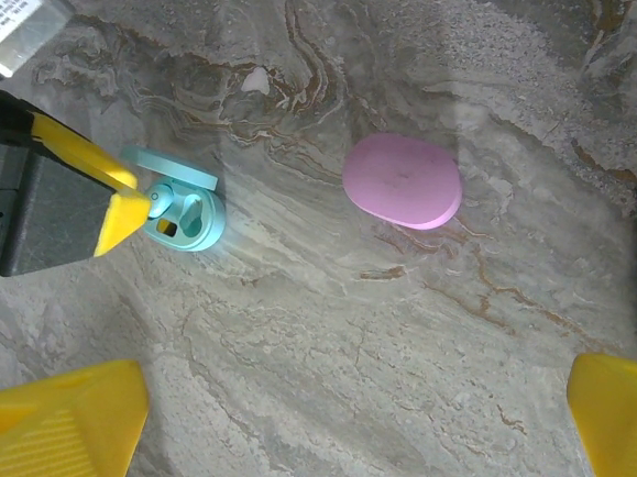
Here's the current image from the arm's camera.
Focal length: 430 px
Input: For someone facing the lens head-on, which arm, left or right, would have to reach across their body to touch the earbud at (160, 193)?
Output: left
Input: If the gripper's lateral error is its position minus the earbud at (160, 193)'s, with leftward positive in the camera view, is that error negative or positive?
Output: negative
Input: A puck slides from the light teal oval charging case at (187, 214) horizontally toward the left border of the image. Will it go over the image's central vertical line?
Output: no
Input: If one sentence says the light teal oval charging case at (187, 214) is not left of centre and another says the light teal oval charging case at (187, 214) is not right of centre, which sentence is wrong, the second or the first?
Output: the first
